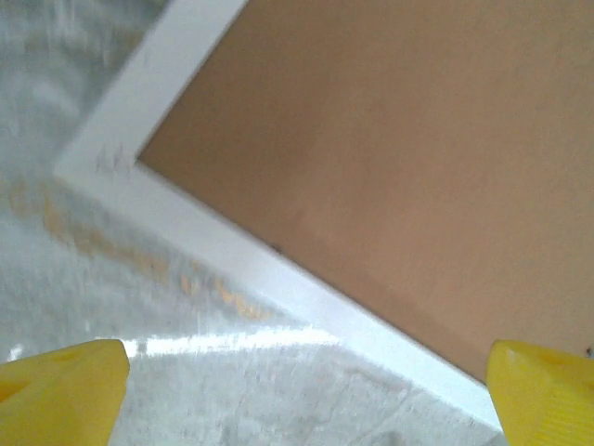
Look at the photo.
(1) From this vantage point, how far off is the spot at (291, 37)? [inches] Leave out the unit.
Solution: 6.2
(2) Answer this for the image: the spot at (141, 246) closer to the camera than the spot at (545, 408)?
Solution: no
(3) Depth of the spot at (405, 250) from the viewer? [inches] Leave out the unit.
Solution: 7.9
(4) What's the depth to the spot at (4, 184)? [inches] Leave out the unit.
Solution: 5.1
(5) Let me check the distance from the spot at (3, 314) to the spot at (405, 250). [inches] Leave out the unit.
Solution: 7.2
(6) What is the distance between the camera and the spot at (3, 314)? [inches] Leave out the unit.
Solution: 5.4
